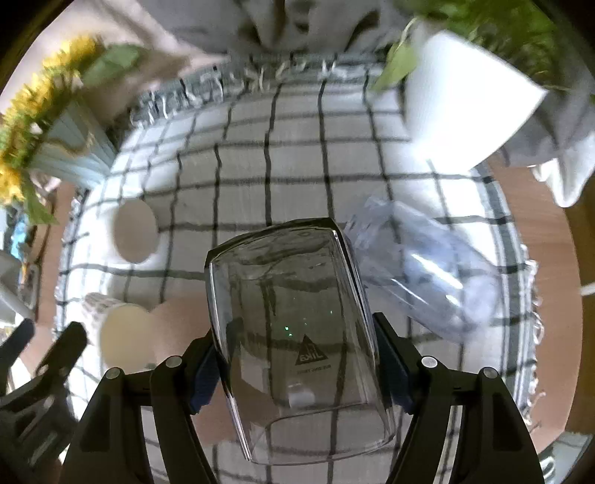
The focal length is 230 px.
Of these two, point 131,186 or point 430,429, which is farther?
point 131,186

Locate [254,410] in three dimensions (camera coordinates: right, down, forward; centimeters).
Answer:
(-1.9, 6.3, 7.7)

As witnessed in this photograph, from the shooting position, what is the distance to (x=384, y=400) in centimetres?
7.3

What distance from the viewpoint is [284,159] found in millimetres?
231

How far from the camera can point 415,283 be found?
180 mm

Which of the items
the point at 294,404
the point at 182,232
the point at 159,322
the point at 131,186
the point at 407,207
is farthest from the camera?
the point at 131,186

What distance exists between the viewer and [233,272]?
9.1cm

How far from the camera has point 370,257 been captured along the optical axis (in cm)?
18.5

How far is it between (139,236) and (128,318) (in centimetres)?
8.7

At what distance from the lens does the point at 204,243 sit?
0.215m

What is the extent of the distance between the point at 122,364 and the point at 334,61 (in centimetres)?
44.6

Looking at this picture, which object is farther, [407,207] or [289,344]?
[407,207]

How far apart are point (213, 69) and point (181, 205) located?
234 mm

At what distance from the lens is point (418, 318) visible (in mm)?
173

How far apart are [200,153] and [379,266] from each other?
24.6 cm

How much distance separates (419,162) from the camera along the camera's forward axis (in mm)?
215

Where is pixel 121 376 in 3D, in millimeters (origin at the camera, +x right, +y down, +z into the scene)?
(-71, 48, 60)
